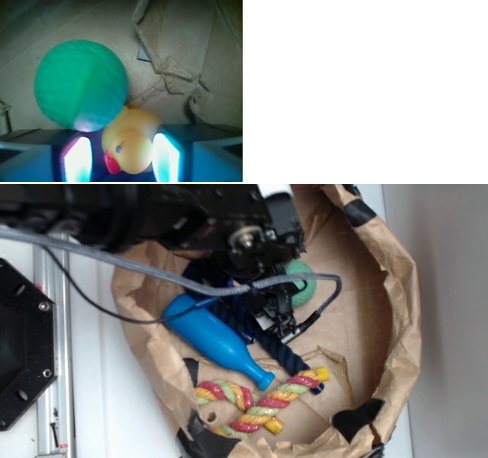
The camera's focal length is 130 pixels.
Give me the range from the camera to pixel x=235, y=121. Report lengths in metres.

0.065 m.

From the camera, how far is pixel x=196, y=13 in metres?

0.071 m.

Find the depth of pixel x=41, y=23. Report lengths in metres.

0.079 m.

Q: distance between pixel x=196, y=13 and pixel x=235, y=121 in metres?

0.068 m.

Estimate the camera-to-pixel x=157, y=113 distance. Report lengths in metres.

0.072 m.

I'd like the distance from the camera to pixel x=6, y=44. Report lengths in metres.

0.079 m.

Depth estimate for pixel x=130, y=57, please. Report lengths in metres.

0.075 m.

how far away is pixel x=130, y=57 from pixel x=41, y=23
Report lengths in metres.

0.064 m.

